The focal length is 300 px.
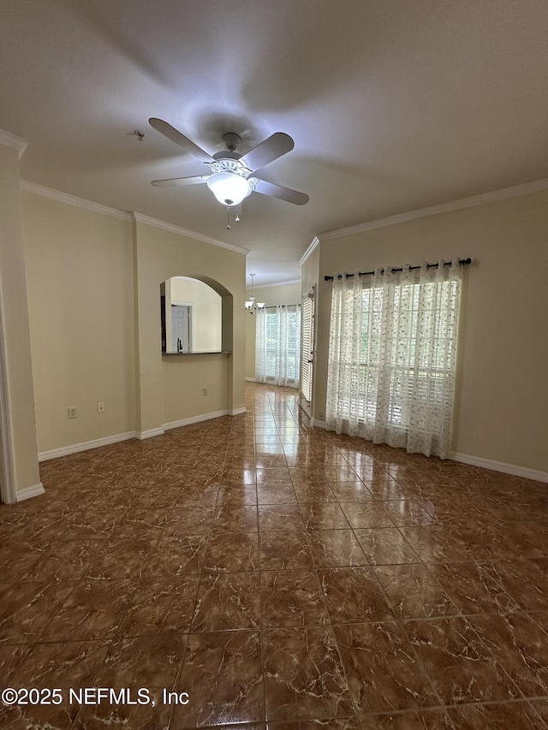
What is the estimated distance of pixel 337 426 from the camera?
4.05m

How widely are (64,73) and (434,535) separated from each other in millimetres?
3527

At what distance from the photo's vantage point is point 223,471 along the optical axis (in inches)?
116

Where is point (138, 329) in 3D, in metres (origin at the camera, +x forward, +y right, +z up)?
(3.69, -1.67, 0.44)

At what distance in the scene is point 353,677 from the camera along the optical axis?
117cm

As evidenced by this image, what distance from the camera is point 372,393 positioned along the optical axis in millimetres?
3729

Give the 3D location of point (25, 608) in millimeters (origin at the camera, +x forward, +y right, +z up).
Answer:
(1425, -1182, -1159)

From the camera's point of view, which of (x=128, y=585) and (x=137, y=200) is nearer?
(x=128, y=585)

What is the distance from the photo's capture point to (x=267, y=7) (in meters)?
1.27

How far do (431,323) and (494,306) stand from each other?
22.0 inches

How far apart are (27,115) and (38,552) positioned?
2.73 metres

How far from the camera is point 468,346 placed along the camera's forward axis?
3.10m

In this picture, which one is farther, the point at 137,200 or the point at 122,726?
the point at 137,200

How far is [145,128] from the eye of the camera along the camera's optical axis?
80.0 inches

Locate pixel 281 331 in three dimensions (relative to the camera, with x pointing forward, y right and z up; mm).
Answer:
(7453, 181, 830)

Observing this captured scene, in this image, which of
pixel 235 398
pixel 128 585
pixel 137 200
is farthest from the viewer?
pixel 235 398

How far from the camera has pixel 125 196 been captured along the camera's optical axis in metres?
3.06

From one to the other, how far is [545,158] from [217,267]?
369cm

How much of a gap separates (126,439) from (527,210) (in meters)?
4.86

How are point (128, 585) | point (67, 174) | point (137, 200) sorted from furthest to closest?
point (137, 200) → point (67, 174) → point (128, 585)

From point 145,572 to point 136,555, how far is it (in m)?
0.17

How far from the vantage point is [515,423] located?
2.88 m
